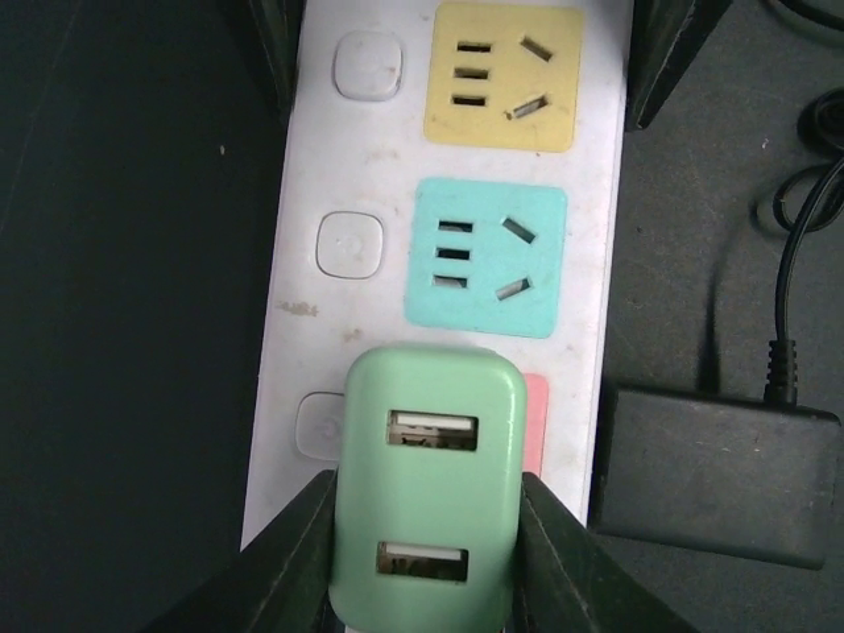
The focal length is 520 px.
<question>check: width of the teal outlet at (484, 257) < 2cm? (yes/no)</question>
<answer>no</answer>
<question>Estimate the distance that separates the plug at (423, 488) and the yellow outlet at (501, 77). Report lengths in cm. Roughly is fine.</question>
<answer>9cm</answer>
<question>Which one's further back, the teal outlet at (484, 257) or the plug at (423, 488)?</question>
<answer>the teal outlet</answer>
